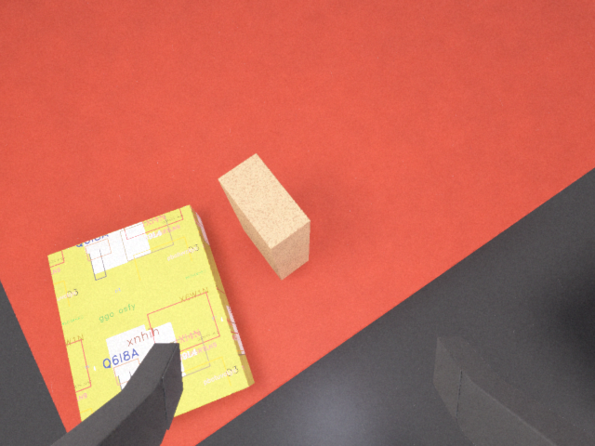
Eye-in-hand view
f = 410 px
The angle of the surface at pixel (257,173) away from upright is 90 deg.
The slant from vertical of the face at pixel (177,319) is 90 deg.
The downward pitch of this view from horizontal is 73 deg.
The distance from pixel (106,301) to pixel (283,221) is 270 mm.
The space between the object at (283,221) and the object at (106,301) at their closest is 54 mm.
